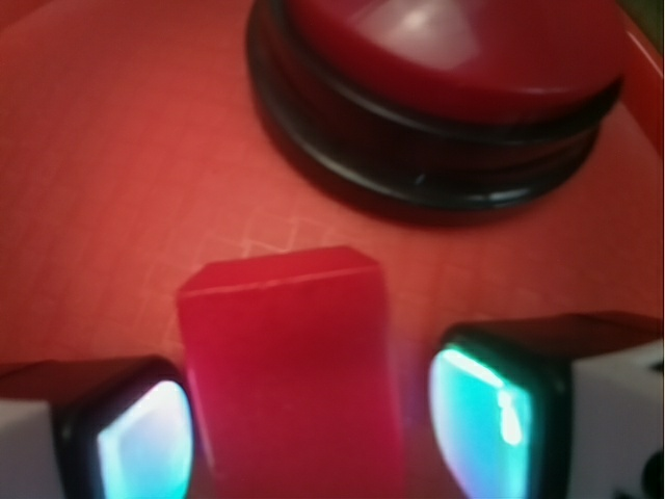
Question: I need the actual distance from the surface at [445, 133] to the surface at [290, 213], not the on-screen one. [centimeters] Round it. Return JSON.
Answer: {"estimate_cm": 4}

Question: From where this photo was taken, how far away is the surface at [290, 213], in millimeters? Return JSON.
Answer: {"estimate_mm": 78}

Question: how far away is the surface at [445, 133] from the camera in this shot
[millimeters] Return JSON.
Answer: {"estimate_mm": 54}

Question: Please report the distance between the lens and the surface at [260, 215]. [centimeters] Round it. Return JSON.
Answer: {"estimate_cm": 8}

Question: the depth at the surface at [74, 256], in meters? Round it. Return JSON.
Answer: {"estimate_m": 0.07}

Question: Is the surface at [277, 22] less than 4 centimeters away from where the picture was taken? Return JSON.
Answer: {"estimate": false}

